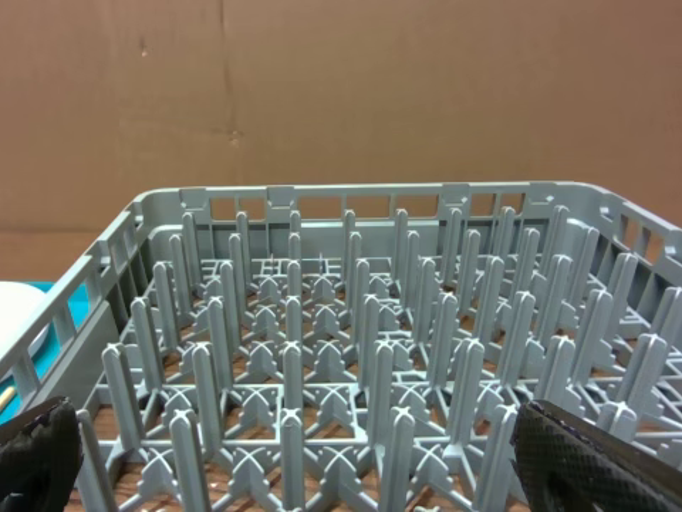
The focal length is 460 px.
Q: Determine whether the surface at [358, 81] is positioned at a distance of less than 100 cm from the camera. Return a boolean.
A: True
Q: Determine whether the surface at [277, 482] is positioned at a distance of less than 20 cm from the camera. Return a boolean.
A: False
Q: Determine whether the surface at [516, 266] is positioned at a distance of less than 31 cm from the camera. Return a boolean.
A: False
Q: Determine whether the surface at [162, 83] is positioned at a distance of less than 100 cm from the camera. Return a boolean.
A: True
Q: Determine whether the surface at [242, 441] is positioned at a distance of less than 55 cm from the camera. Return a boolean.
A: True
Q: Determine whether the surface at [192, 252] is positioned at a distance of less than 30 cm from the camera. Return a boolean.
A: False
